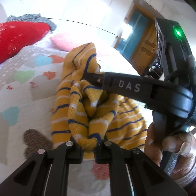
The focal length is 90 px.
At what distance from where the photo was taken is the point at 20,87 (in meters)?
0.220

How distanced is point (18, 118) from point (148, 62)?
115.90 inches

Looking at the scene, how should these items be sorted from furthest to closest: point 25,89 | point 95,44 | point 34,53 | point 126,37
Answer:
point 126,37 > point 95,44 > point 34,53 > point 25,89

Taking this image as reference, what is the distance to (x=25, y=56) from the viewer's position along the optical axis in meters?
0.333

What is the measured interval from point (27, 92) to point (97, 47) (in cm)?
48.3

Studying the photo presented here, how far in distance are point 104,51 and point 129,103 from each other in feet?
1.365

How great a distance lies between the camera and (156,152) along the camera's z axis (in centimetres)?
8.1

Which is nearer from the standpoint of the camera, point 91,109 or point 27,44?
point 91,109

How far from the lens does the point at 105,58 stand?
689 millimetres

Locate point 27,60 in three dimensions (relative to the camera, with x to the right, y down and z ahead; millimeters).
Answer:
(-337, -189, 323)

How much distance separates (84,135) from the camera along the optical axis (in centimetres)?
9.4

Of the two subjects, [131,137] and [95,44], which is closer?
[131,137]

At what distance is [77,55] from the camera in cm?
16.9

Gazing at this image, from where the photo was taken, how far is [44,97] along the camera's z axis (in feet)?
0.797

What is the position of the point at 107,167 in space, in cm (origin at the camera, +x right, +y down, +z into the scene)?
(2.6, 15.8, 16.7)

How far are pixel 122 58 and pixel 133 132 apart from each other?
3.089ft

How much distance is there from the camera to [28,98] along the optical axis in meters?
0.214
